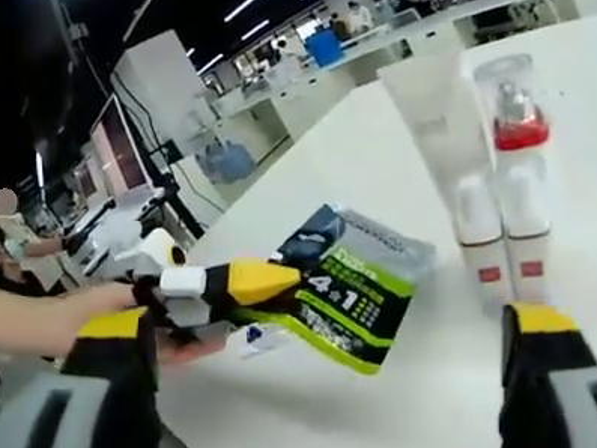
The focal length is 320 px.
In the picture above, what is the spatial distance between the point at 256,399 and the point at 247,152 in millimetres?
3628

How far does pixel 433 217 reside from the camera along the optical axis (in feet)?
1.084

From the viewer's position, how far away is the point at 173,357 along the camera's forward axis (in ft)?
0.757

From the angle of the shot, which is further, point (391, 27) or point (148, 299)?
point (391, 27)

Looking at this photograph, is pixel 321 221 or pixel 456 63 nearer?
pixel 456 63

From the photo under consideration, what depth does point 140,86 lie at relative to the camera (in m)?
3.840

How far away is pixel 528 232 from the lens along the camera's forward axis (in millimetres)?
142

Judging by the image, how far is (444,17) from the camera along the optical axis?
80.05 inches

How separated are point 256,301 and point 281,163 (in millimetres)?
644

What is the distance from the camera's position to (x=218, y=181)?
3830mm

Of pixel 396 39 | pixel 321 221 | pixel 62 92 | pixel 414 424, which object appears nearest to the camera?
pixel 414 424

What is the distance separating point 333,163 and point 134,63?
4.498 m

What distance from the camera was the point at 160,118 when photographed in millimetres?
4023

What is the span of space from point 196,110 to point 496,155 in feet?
13.954

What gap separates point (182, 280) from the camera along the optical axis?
0.207 m

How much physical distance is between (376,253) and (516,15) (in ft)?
10.700

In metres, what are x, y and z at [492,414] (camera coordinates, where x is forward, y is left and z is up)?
(0.145, -0.115, -0.128)

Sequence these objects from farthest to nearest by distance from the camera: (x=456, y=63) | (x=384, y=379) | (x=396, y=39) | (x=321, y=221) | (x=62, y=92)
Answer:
(x=396, y=39), (x=62, y=92), (x=321, y=221), (x=384, y=379), (x=456, y=63)

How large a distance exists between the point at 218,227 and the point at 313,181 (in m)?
0.236

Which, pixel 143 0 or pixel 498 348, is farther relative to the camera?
pixel 143 0

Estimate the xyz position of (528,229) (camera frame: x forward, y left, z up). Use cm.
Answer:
(14.1, -12.6, -0.8)

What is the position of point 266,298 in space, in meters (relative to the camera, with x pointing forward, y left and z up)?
(0.209, 0.022, -0.051)

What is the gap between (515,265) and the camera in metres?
0.160
